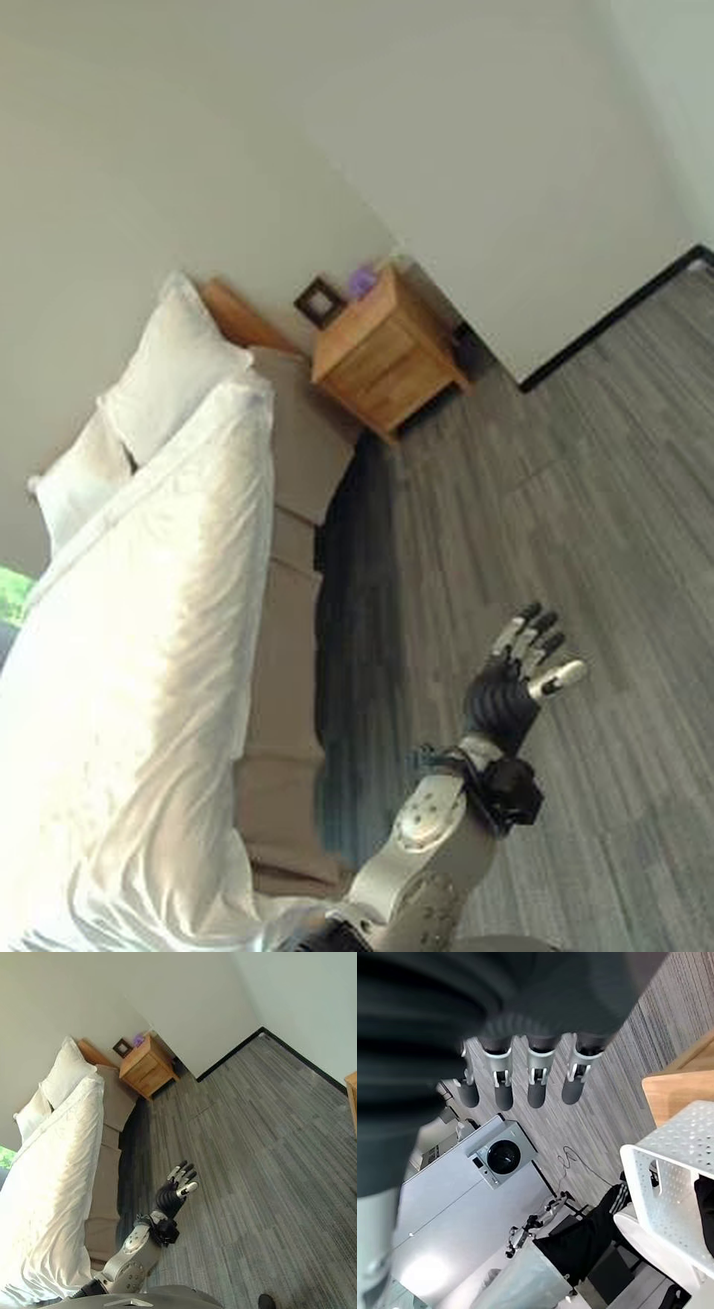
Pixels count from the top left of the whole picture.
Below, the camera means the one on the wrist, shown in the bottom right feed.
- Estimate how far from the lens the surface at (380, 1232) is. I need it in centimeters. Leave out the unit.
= 7
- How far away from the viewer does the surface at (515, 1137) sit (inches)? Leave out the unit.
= 80
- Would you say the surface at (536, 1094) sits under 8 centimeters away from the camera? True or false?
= False.
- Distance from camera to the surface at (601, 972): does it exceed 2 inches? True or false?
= True.
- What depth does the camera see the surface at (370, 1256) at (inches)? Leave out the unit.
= 3
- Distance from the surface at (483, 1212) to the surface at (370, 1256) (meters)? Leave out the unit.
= 2.04
